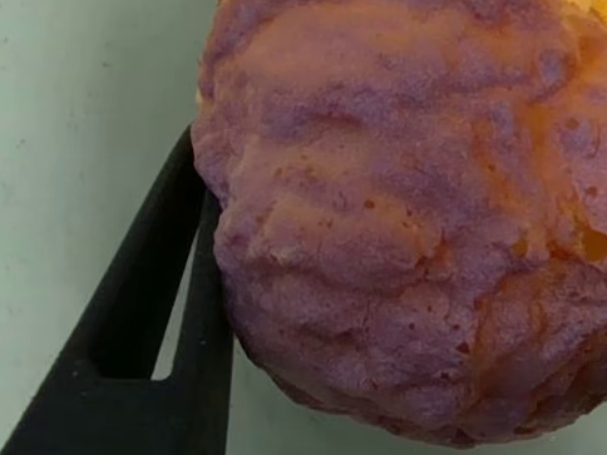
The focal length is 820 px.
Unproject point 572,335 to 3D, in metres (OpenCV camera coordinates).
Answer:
(0.027, 0.011, 0.082)

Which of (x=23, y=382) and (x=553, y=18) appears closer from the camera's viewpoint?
(x=553, y=18)

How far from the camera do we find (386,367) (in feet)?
0.27

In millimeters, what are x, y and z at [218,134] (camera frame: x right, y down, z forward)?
(-10, -11, 94)

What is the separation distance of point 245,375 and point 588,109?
8.5cm

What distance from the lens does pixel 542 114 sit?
7.9cm

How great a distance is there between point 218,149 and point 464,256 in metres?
0.03

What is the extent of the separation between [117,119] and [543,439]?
0.09 m

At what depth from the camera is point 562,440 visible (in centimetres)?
13.6

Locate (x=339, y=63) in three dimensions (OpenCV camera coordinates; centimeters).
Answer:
(0.4, -1.6, 8.0)

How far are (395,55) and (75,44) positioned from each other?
0.263 ft

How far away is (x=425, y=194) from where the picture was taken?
78 millimetres

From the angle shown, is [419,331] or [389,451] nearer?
[419,331]

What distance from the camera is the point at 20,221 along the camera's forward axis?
0.15m

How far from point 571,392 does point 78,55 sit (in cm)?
9.8

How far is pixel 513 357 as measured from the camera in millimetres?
83

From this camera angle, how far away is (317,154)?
8.1cm

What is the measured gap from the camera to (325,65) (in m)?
0.08

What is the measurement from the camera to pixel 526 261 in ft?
0.26

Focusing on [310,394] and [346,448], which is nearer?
[310,394]

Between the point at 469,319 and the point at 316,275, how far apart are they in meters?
0.02
